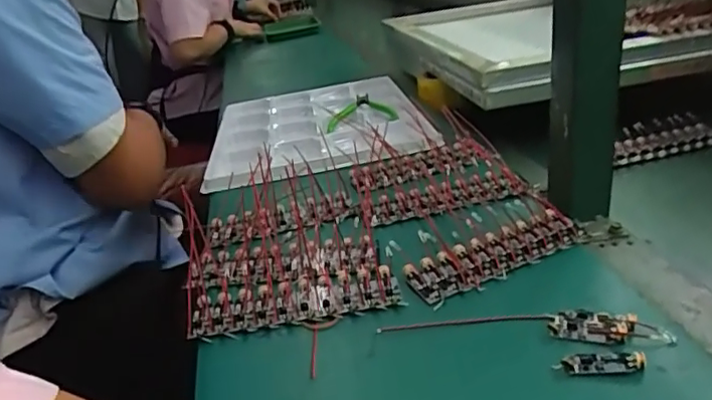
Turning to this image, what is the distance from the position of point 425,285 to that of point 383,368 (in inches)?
3.59

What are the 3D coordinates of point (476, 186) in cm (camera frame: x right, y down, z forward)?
(11.9, -1.3, 59.1)

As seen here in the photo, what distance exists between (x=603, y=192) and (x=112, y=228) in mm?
575

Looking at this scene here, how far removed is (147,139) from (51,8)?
0.165 m

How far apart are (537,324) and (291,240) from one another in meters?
0.229

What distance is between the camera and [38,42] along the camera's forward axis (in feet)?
1.916

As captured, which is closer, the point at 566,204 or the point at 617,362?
the point at 617,362

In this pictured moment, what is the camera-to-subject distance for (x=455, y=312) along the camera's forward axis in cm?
42.6

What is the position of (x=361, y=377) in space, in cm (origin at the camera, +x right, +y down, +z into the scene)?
(0.3, 11.2, 37.5)

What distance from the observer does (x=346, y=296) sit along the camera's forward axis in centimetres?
44.8

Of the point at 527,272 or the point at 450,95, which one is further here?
the point at 450,95

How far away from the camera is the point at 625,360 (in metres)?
0.354

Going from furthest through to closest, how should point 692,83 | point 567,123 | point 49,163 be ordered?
point 692,83 > point 49,163 > point 567,123

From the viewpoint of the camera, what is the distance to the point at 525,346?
1.248 feet

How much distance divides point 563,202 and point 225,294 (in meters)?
0.297

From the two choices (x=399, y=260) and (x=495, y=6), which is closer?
(x=399, y=260)

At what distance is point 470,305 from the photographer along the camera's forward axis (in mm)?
429

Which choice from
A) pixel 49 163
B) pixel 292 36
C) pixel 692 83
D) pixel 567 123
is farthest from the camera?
pixel 292 36

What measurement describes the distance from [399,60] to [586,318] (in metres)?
0.794

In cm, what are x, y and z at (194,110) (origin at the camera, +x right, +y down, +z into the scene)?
(-48.0, -26.8, 177.1)

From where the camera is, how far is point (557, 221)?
510 mm

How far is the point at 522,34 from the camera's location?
129.5 centimetres

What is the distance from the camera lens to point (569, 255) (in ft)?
1.544
